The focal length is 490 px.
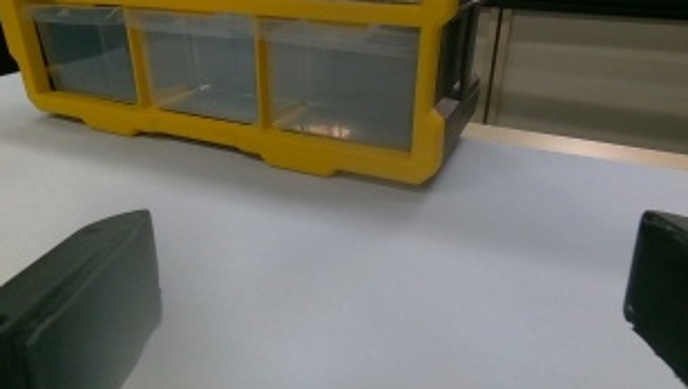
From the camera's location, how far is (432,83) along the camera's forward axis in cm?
29.9

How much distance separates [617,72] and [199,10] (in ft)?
4.42

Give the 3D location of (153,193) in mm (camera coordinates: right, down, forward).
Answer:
(-129, -1, 329)

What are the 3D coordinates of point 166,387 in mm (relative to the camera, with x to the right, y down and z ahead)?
(-68, 74, 187)

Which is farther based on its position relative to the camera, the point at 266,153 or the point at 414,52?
the point at 266,153

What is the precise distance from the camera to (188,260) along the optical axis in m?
0.26

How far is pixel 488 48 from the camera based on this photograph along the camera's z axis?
4.753 ft

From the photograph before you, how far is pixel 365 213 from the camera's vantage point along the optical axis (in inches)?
12.08

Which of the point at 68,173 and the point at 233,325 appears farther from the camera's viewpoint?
the point at 68,173

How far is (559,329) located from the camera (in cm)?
21.5

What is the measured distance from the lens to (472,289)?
24.0cm

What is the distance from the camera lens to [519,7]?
4.431 feet

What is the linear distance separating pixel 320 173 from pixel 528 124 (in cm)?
131.9

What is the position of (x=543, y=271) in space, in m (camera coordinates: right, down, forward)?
(0.105, 0.041, 0.254)

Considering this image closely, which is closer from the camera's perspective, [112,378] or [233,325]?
[112,378]

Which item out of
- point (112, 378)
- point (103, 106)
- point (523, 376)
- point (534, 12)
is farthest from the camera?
point (534, 12)

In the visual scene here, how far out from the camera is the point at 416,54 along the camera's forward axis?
0.29 meters

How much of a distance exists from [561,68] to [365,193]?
1.29 m

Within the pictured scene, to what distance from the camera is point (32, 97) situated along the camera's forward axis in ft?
1.48

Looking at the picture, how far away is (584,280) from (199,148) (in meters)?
0.29

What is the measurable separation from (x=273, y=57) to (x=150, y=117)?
0.13 meters

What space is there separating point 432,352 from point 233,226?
0.14 m

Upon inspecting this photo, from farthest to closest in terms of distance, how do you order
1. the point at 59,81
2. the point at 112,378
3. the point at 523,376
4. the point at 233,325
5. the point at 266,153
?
the point at 59,81 > the point at 266,153 > the point at 233,325 > the point at 523,376 > the point at 112,378
